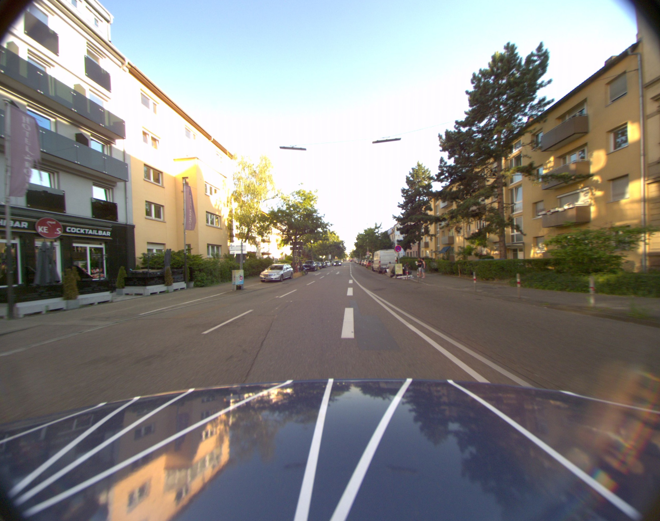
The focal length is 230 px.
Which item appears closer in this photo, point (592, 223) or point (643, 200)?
point (643, 200)

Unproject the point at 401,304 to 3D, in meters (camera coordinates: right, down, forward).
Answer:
(2.57, 1.51, 8.44)

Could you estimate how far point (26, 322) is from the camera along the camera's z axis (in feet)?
24.6

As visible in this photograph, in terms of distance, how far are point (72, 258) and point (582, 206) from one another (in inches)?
1169

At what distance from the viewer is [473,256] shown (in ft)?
86.9

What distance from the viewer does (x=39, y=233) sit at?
11.1 meters

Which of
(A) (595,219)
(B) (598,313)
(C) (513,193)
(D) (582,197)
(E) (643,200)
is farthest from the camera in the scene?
(C) (513,193)

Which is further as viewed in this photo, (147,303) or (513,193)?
(513,193)

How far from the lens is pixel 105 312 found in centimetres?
898

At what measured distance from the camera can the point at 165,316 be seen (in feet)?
27.2

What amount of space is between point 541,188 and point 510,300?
14.8 m

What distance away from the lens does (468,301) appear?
30.3 feet

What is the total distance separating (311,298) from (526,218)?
2027cm

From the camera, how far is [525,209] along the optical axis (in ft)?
64.0

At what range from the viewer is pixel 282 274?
19.9 meters

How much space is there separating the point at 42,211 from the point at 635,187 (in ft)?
98.0

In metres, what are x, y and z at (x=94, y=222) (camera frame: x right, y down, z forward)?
(-13.91, -2.38, 13.59)

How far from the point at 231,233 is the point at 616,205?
33.0 m

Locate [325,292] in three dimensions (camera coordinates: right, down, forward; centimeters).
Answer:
(-32, 152, 1218)

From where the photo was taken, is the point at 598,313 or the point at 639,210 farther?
the point at 639,210

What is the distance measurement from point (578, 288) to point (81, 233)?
24050 mm

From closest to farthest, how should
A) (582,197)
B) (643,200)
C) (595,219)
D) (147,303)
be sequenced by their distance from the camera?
(147,303)
(643,200)
(595,219)
(582,197)

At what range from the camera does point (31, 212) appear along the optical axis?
429 inches
